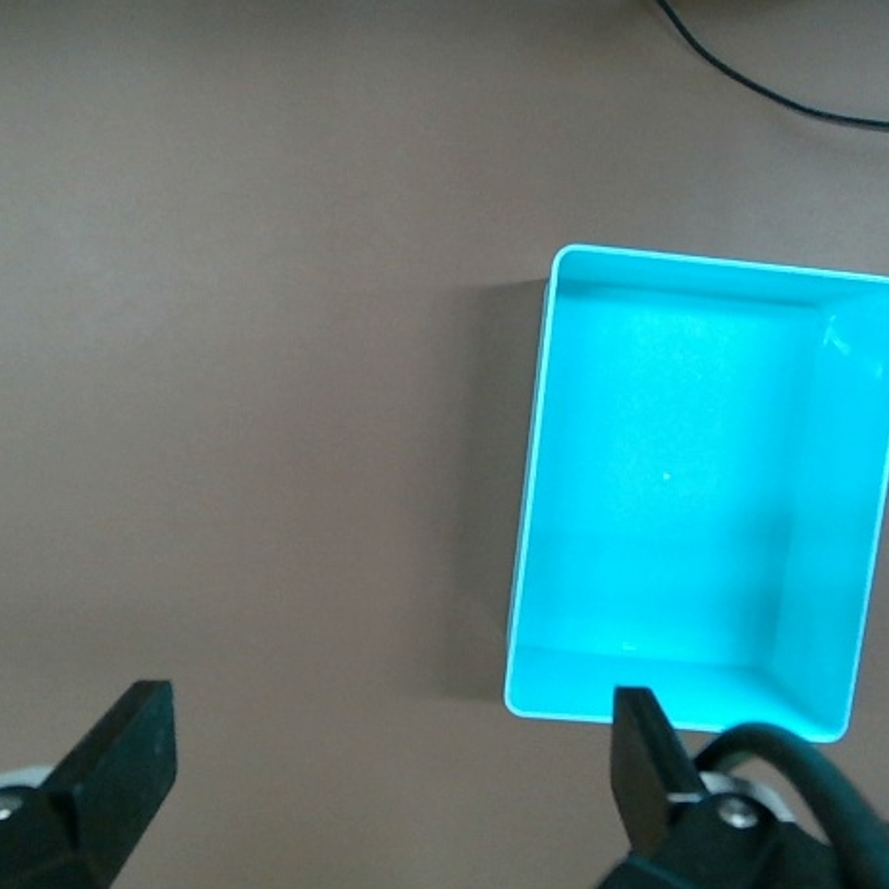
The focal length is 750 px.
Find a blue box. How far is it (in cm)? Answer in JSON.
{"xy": [720, 398], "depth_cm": 58.8}
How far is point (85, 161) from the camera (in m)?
0.571
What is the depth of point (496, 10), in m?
0.560
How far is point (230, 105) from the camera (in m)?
0.567
